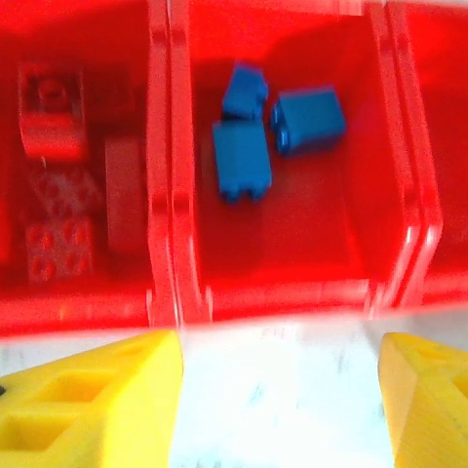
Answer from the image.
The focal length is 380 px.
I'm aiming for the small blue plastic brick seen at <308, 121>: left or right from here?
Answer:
Right
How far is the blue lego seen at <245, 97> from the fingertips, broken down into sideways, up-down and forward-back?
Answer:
1.0 inches left, 1.1 inches up and 7.1 inches forward
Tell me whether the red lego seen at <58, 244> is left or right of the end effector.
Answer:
Left
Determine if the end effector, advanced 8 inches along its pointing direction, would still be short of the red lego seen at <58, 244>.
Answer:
No
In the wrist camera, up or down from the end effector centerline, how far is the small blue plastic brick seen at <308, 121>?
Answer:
0.6 inches up
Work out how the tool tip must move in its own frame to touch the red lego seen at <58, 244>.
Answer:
4.6 inches left, 1.1 inches down and 3.8 inches forward
